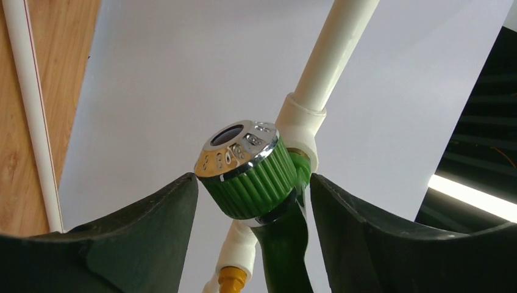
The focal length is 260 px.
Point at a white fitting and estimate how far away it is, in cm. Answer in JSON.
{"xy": [238, 249], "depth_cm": 27.1}
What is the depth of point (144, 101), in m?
0.623
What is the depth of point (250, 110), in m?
0.654
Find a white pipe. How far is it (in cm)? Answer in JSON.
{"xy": [33, 114], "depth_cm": 42.7}
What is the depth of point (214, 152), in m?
0.113
